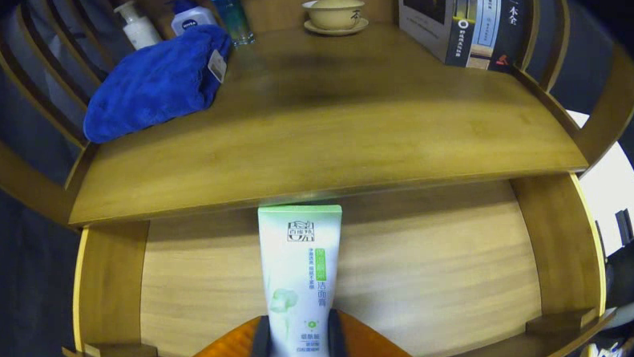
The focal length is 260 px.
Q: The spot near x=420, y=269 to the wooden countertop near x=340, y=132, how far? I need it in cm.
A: 18.2 centimetres.
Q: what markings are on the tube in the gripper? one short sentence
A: It has Chinese characters and a light green graphic printed on it.
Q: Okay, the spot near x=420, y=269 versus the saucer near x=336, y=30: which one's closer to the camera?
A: The spot near x=420, y=269.
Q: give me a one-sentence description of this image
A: A gripper with orange parts holds a pale tube with a green end in front of a two-level piece of furniture, with a blue cloth, bottles, a lidded bowl and books on the upper level.
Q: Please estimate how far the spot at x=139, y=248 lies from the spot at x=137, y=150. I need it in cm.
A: 15.8 centimetres.
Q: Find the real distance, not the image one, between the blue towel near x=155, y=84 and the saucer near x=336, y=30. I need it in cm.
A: 25.0 centimetres.
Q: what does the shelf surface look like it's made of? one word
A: Wood
